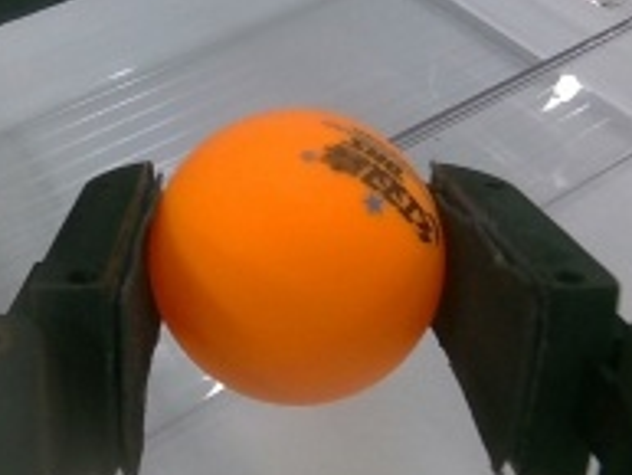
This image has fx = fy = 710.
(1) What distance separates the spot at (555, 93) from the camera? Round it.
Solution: It's 0.19 m away.
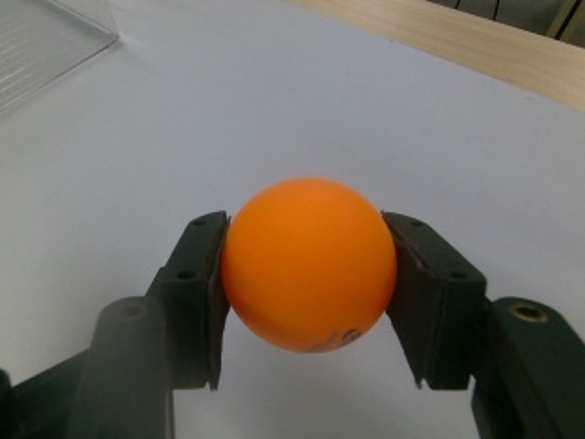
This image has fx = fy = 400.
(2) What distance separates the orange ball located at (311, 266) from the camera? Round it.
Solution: It's 0.07 m away.
